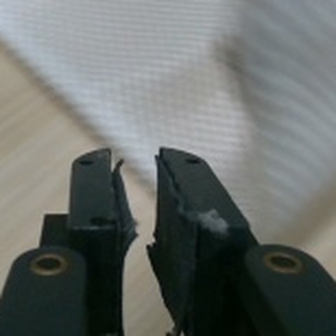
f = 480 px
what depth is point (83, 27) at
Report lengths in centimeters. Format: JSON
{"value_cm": 19.4}
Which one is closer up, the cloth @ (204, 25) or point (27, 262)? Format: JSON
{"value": "point (27, 262)"}
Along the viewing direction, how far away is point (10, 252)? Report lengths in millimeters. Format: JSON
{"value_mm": 152}
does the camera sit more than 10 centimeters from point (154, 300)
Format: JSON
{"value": true}
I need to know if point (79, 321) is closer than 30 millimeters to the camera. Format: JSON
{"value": false}
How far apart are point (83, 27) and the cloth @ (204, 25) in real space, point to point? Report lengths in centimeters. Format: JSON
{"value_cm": 5.0}
